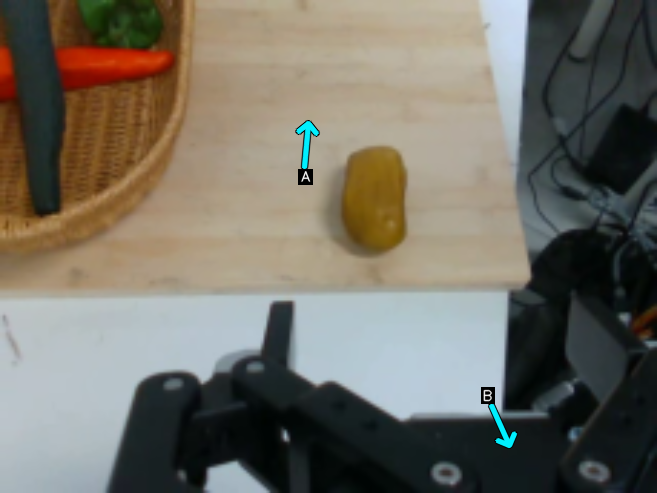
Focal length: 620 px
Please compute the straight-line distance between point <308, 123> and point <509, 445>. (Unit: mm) 501 mm.
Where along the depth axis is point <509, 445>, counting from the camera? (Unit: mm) 111 mm.
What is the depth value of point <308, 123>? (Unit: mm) 586 mm.
